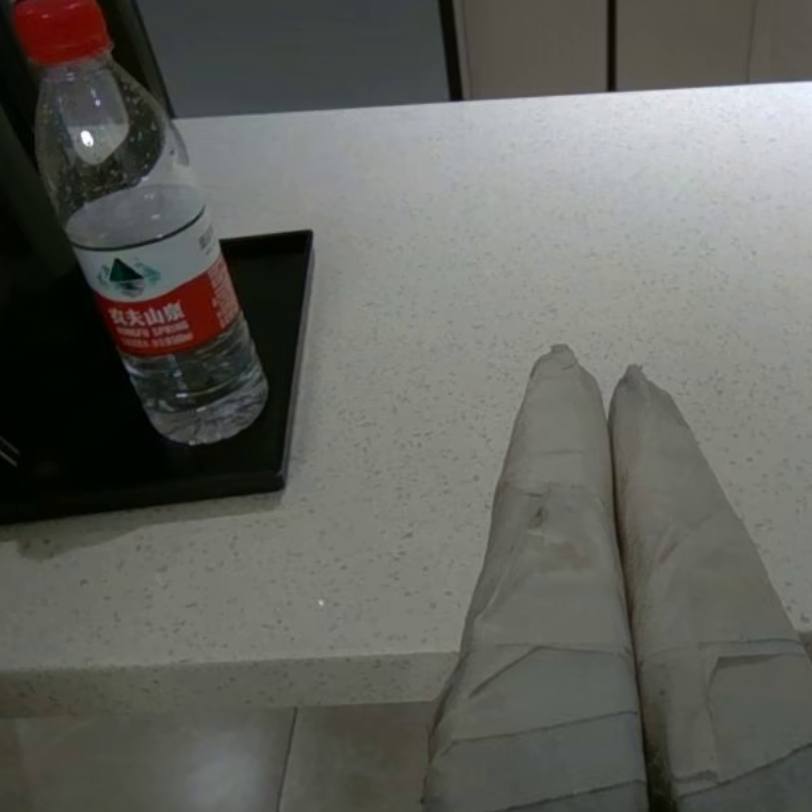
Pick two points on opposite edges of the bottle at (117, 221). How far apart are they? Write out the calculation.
Actual size ≈ 5.9 cm
Edges: (70, 241), (200, 188)
Size in pixels = √((200 − 70)² + (241 − 188)²) = 140 px
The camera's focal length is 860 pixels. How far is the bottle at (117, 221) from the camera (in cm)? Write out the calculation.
Distance from the camera = focal length × actual size ÷ size in pixels = 860 × 5.9 ÷ 140 = 36.2 cm
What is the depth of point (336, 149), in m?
0.70
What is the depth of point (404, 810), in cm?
108.9
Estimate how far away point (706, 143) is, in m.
0.67
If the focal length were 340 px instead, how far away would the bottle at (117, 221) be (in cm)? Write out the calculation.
Distance from the camera = focal length × actual size ÷ size in pixels = 340 × 5.9 ÷ 140 = 14.3 cm
